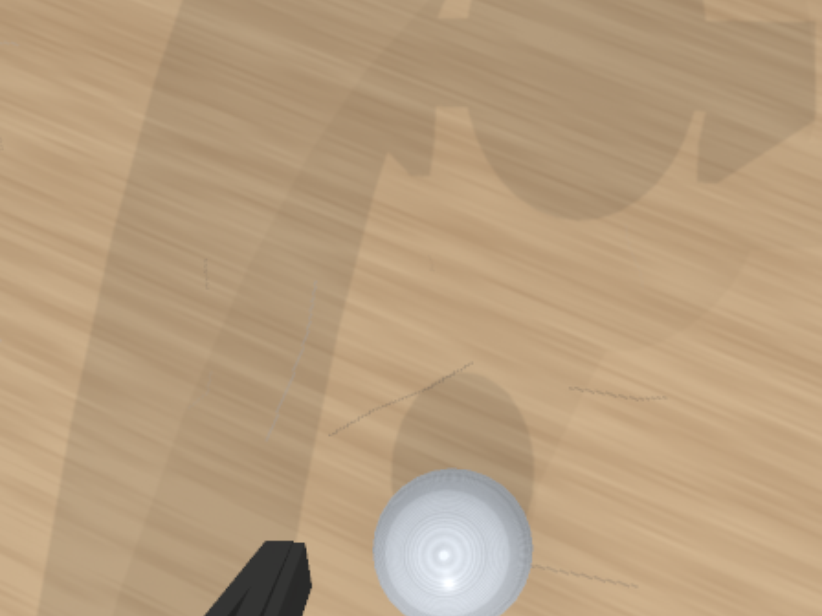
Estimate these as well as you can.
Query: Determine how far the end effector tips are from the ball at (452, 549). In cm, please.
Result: 6.6 cm
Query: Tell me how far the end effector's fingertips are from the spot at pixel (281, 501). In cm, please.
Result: 12.5 cm
